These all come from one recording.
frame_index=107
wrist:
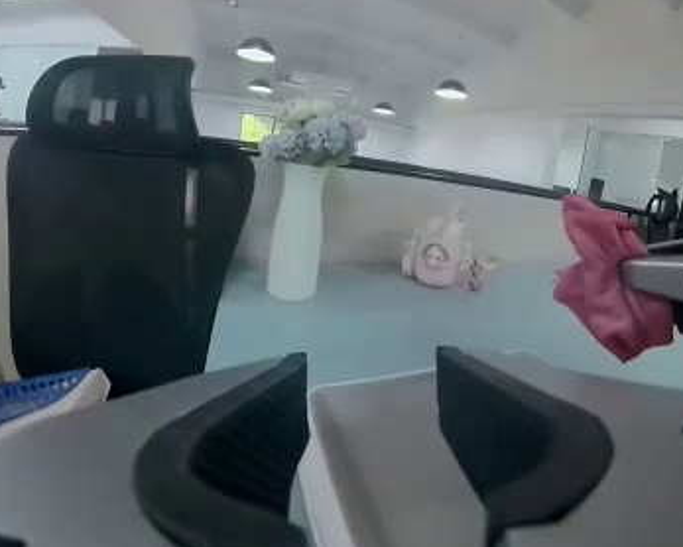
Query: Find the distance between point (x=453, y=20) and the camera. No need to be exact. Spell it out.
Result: ten feet
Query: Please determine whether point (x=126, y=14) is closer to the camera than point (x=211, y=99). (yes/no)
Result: yes
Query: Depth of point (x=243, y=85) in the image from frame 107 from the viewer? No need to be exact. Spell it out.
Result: fifteen feet
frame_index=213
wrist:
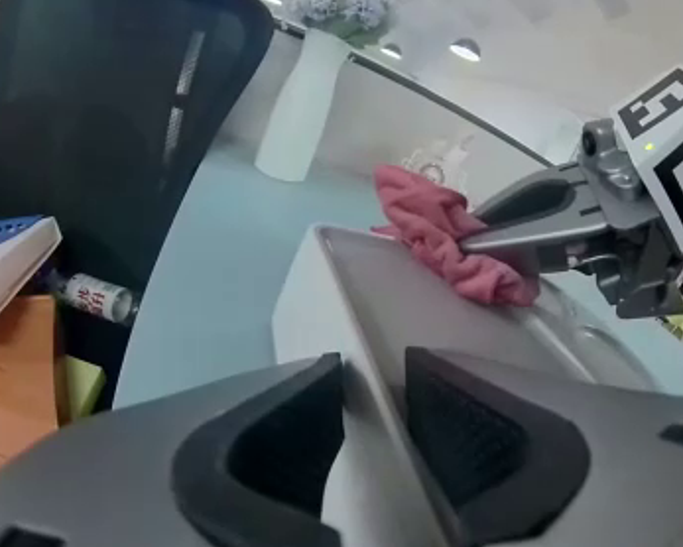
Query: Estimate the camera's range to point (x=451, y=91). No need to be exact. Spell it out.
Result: fifteen feet
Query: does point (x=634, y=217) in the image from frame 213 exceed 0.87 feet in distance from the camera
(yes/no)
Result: no
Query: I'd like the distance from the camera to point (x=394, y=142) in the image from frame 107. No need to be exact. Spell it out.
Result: seventeen feet
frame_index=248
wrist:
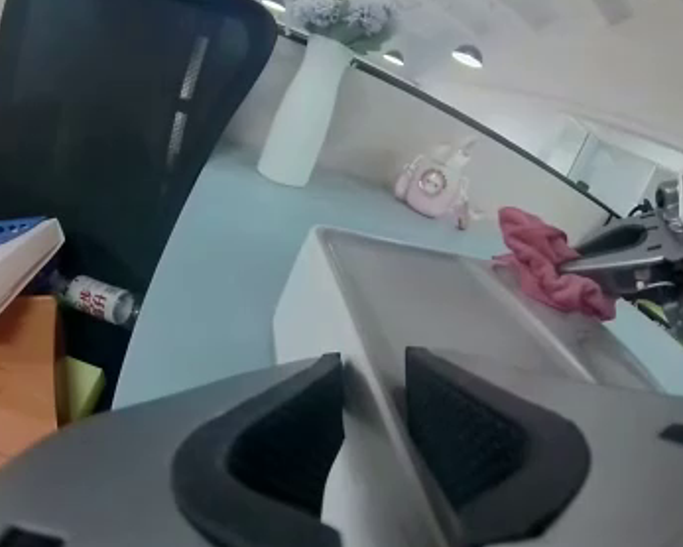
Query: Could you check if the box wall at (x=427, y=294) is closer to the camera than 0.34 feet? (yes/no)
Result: no
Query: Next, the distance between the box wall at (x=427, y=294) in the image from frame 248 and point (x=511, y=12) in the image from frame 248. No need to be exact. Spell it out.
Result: seventeen feet
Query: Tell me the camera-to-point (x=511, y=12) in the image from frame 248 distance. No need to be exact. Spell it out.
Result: nine feet
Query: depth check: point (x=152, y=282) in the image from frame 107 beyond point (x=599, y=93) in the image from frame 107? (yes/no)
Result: no
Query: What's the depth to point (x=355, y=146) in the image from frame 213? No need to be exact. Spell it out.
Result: two feet
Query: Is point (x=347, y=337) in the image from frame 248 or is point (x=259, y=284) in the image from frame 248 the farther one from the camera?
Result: point (x=259, y=284) in the image from frame 248
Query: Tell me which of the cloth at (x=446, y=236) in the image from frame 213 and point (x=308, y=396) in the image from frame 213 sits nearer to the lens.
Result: point (x=308, y=396) in the image from frame 213
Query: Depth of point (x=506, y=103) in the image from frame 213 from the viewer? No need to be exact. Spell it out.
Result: twelve feet
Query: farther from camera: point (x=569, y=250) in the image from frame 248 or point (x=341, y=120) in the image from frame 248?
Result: point (x=341, y=120) in the image from frame 248
